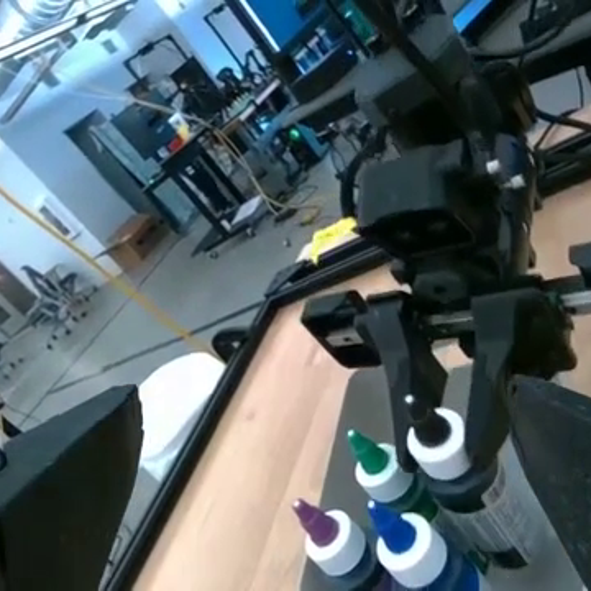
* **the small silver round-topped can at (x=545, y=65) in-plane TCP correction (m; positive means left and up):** no small silver round-topped can in view
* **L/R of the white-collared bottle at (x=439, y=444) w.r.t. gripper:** right
